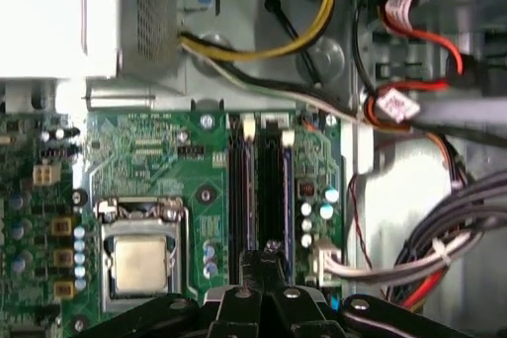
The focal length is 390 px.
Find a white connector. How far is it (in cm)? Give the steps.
Position in the image: (46, 176)
Edge pixels: (33, 175), (60, 175)
Apparent span = 60 − 33 = 27 px
True span ≈ 1.4 cm
Distance from the camera = focal length × true span ÷ apparent span = 390 × 1.4 ÷ 27 = 20.2 cm
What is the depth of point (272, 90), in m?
0.227
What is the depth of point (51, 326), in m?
0.226
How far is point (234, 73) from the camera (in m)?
0.220
